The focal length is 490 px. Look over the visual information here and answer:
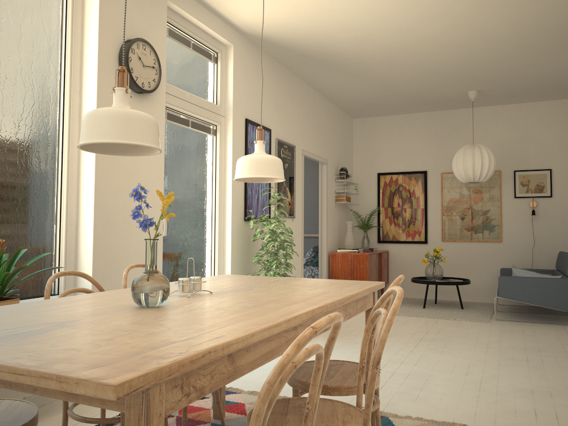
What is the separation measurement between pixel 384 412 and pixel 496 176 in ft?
17.9

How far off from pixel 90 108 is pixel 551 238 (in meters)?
6.36

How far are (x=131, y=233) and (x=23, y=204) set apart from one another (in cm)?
73

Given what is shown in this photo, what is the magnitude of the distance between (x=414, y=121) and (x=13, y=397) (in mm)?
6755

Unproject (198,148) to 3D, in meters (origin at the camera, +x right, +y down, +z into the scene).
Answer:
(-0.74, -0.53, 4.28)

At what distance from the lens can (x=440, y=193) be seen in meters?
7.56

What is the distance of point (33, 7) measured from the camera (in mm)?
2861

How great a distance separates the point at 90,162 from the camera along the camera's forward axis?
3057 millimetres

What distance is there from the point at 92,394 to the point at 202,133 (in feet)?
12.2

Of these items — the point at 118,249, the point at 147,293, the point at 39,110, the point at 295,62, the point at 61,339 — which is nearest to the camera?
the point at 61,339

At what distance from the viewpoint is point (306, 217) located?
8459 mm

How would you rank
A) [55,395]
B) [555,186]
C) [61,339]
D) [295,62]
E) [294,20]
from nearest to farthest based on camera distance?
[55,395] → [61,339] → [294,20] → [295,62] → [555,186]

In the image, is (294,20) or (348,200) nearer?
(294,20)

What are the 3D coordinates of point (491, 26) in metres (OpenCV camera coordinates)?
(1.90, -1.68, 4.52)

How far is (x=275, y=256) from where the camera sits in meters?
4.44

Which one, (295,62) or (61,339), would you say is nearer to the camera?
(61,339)

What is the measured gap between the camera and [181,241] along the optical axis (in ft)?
13.2

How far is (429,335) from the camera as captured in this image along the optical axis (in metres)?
4.82

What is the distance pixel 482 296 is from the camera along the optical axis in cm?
725

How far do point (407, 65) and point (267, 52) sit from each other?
1622 millimetres

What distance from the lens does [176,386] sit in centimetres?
92

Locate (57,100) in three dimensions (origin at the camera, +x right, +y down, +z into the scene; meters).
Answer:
(-1.38, -0.67, 3.01)
